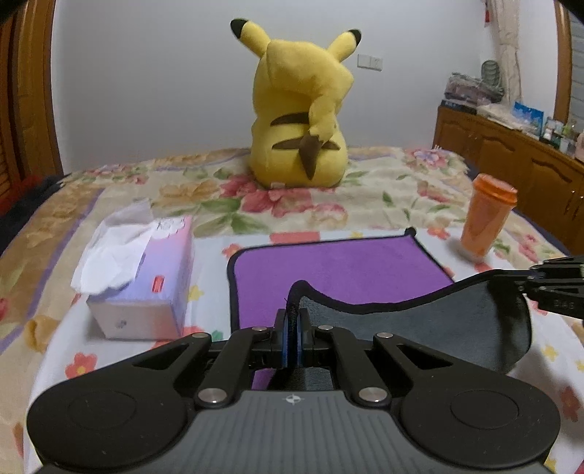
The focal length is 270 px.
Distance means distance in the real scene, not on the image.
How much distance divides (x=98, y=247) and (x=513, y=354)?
43.0cm

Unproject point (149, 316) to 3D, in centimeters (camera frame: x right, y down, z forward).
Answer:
(-13.4, 5.9, 22.0)

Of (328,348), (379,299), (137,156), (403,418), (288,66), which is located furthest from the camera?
(137,156)

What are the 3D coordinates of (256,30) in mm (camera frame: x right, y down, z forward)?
(-102, -582, 528)

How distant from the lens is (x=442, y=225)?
521 mm

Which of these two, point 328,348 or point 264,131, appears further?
point 264,131

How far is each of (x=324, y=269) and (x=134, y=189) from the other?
1.736 feet

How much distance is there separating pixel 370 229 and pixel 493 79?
2.04 metres

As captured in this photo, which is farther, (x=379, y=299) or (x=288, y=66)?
(x=288, y=66)

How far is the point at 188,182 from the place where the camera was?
0.65m

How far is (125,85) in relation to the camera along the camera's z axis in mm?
1109

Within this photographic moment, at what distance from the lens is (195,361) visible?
78 mm

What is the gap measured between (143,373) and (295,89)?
58.2 cm

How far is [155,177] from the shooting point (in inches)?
25.93

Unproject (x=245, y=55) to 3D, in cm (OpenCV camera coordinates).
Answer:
(-27.7, -110.1, 120.7)

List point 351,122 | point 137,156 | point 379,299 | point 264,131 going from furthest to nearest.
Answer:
point 351,122 → point 137,156 → point 264,131 → point 379,299

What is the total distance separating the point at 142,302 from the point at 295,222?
0.34 m

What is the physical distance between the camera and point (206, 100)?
1.31 meters

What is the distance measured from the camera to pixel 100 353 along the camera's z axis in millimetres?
213

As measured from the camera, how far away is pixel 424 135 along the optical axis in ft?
5.62

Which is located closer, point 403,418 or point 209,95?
point 403,418

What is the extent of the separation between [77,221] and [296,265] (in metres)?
0.46

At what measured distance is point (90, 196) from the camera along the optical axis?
1.672ft
